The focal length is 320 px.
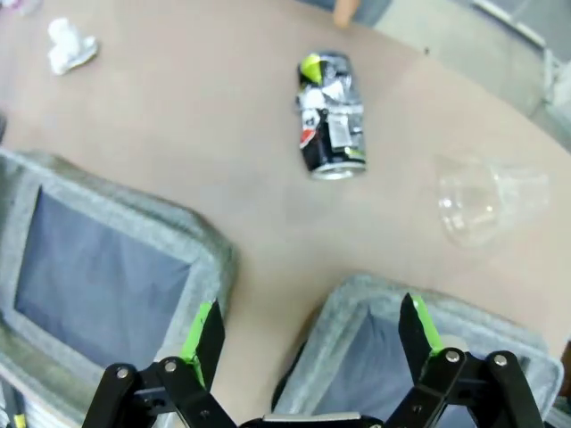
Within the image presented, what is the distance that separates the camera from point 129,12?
30.3cm

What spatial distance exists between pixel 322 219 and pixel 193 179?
0.13m

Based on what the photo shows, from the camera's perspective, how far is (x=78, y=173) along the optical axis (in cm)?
28.2

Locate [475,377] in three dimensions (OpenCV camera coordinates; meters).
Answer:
(0.057, 0.048, 0.079)

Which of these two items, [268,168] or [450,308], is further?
[268,168]

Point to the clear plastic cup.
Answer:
(489, 205)

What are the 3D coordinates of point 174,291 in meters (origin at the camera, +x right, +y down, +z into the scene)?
(-0.108, 0.068, 0.293)

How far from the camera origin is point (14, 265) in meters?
0.29

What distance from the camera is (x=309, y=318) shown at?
11.79 inches

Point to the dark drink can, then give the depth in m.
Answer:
(328,114), 0.266 m

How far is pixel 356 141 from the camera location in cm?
26.1

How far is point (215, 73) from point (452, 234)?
29.2cm

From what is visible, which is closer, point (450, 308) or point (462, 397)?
point (462, 397)

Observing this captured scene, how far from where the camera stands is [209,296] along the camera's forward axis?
0.743ft

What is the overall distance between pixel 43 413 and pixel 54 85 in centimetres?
36.5

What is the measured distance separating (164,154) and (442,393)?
0.30 m

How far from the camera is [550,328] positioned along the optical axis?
30.4 centimetres

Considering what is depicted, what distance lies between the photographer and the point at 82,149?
297mm

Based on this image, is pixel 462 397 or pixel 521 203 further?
pixel 521 203
